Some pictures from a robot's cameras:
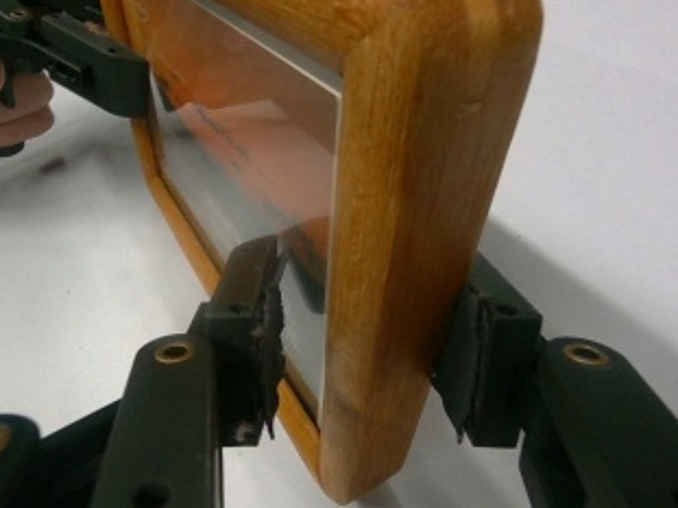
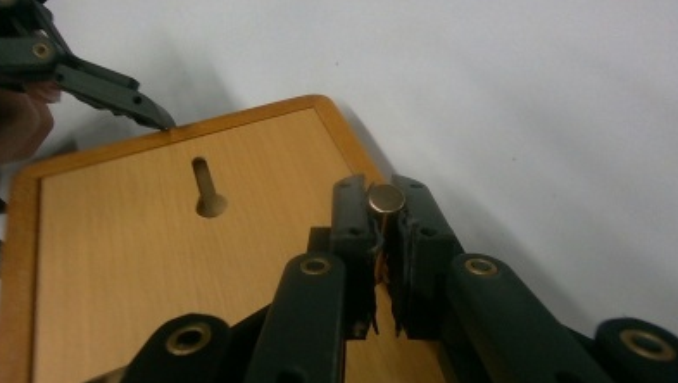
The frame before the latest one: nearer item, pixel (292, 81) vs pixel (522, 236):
pixel (292, 81)
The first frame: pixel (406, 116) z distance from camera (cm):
5
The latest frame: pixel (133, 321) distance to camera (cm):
9
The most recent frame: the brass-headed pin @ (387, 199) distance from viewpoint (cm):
8
